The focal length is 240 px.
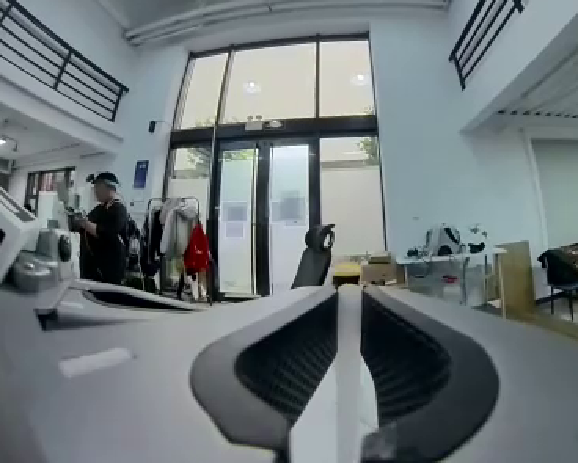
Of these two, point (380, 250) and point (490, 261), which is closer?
point (490, 261)

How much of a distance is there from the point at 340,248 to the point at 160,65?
15.581 ft

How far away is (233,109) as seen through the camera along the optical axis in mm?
3658

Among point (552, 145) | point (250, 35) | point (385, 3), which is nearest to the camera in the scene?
point (552, 145)

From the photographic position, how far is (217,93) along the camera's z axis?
3.76 m

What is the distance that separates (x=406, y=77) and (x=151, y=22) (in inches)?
204.17

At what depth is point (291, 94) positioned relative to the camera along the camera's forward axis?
11.122 ft

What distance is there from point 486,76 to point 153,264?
4965 millimetres

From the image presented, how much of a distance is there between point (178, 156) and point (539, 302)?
5.97 metres

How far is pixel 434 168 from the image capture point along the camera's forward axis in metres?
2.58

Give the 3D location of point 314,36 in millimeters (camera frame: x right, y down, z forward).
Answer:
(287, -3379, 3270)

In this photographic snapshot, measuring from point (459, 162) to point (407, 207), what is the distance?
956 mm

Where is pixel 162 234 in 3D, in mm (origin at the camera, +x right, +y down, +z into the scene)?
(-1808, 99, 3419)

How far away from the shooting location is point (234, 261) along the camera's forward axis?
3645 millimetres

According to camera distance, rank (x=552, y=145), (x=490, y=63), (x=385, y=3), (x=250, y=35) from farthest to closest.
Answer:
(x=250, y=35) > (x=385, y=3) > (x=552, y=145) > (x=490, y=63)

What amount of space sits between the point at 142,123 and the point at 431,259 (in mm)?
4965

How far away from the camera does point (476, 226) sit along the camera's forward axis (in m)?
2.20

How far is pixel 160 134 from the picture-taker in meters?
3.76

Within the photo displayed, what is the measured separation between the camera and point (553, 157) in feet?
6.52

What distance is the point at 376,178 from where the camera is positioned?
121.79 inches

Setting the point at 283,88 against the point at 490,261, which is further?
the point at 283,88

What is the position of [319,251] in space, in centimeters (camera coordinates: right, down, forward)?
(16.7, 11.6, 134.2)

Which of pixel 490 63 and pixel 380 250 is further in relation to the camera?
pixel 380 250
